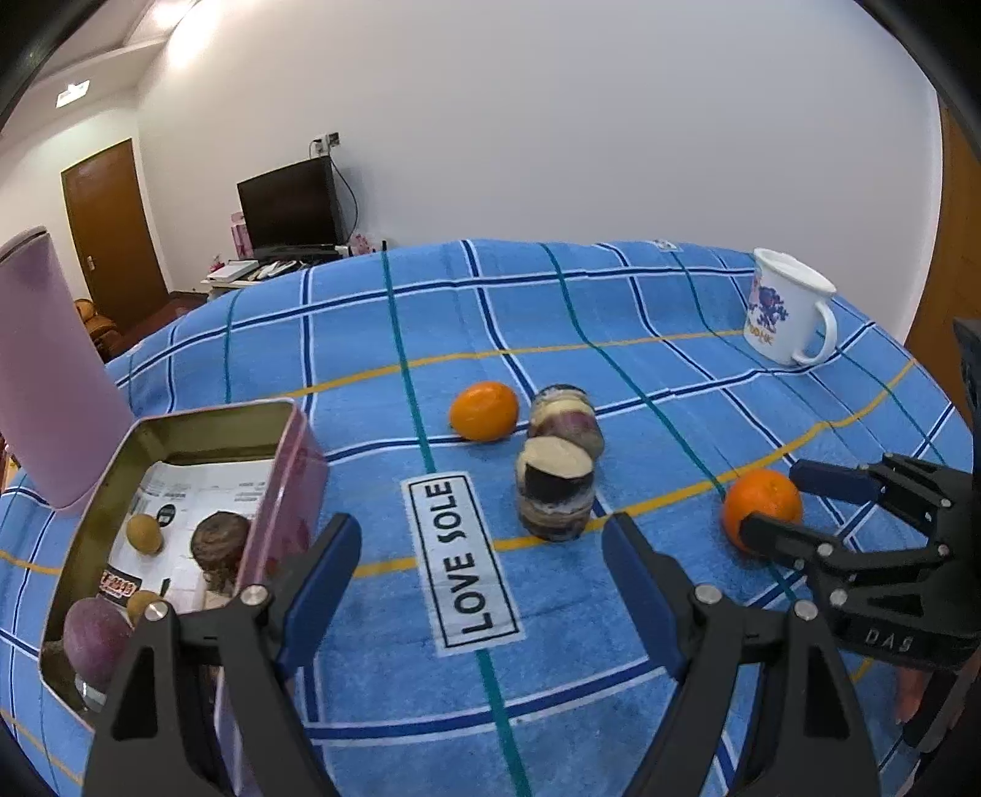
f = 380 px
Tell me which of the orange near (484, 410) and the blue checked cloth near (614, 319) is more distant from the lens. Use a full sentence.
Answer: Looking at the orange near (484, 410) and the blue checked cloth near (614, 319), the one further back is the blue checked cloth.
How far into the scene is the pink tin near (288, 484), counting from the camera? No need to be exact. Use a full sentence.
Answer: From where the picture was taken, the pink tin near (288, 484) is about 157 millimetres away.
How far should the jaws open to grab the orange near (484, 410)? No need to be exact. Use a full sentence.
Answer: For the orange near (484, 410), the width is 41 millimetres.
